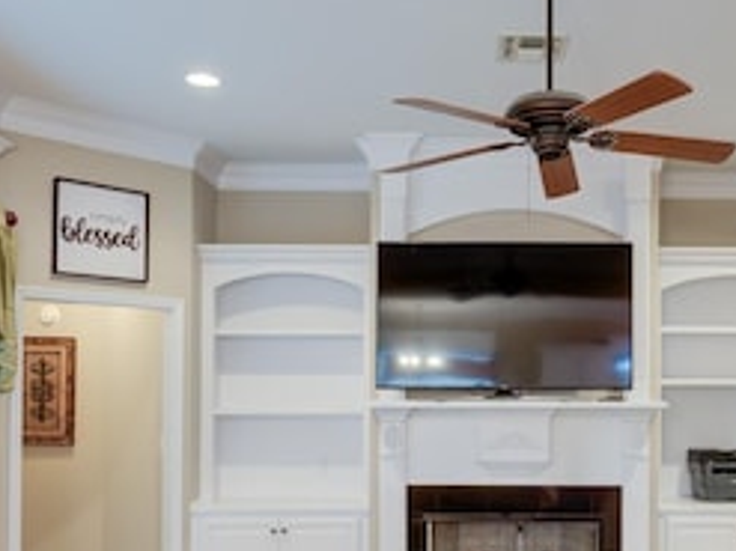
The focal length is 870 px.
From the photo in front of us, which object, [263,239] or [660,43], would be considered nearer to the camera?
[660,43]

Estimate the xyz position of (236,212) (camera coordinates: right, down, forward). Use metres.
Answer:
(-0.77, -0.35, 5.54)

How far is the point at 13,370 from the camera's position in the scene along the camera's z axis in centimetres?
438

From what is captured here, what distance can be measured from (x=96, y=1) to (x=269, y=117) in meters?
1.29

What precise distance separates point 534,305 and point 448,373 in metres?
0.61

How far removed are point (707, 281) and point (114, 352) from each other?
3.77 meters

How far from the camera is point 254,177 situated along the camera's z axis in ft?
18.1

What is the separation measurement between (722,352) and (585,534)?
141cm

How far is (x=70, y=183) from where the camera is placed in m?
4.75

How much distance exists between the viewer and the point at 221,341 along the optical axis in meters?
5.29

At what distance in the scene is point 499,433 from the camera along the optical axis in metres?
4.70

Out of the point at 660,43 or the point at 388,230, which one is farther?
the point at 388,230

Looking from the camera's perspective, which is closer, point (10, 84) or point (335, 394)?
point (10, 84)

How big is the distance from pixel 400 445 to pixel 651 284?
1670 millimetres

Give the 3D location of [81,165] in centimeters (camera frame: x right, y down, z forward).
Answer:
(-145, -53, 482)

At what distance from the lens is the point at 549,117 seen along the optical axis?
2.81 meters

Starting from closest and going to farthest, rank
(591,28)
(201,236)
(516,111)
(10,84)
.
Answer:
(516,111), (591,28), (10,84), (201,236)

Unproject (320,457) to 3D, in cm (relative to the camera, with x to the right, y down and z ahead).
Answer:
(-27, 111, 519)

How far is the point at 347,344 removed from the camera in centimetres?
525

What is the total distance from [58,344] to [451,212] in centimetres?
277

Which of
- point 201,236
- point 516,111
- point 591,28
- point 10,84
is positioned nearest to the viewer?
point 516,111

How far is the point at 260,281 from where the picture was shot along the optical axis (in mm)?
5335

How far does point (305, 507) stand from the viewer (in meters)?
4.80
